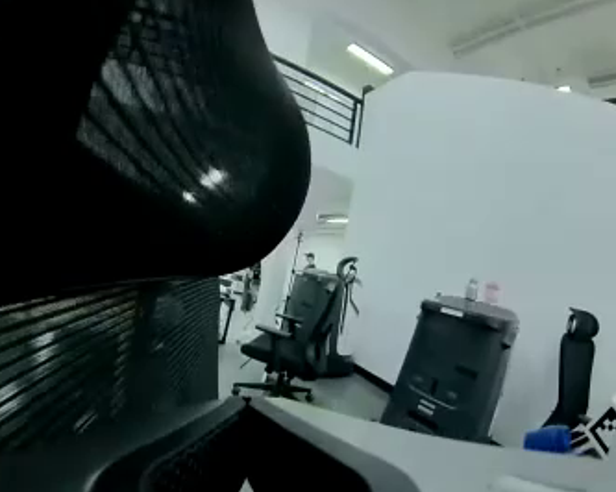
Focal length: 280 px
depth at the spot at pixel (x=461, y=437): 1.31 m.
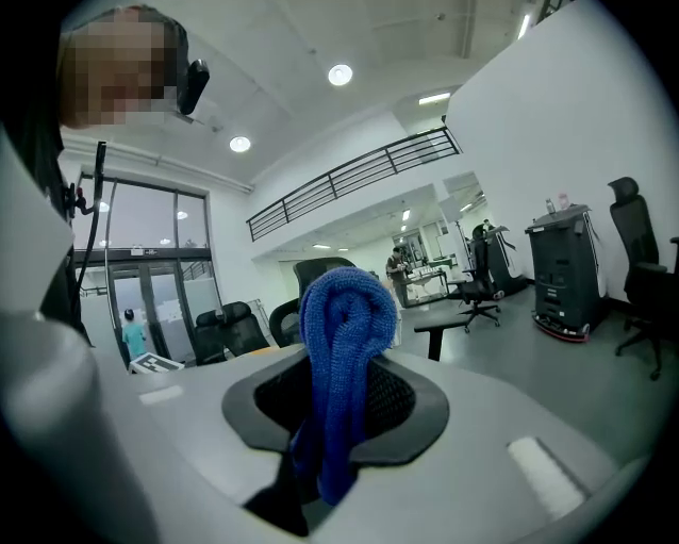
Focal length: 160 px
depth at the spot at pixel (x=414, y=171): 2.85 m.
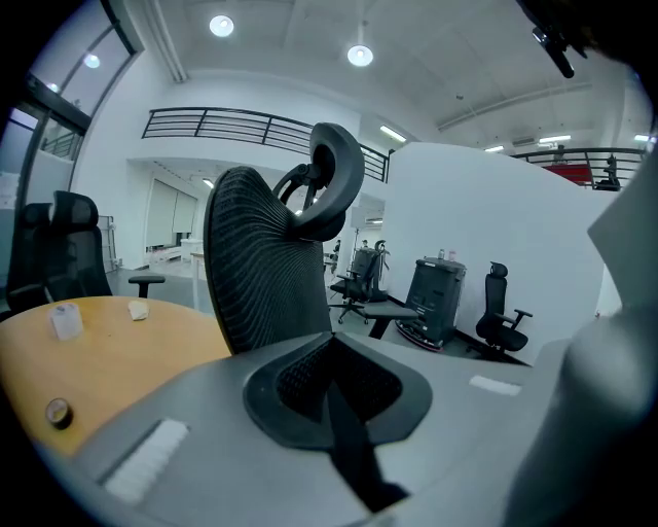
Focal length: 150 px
depth at the spot at pixel (x=432, y=144): 2.32 m.
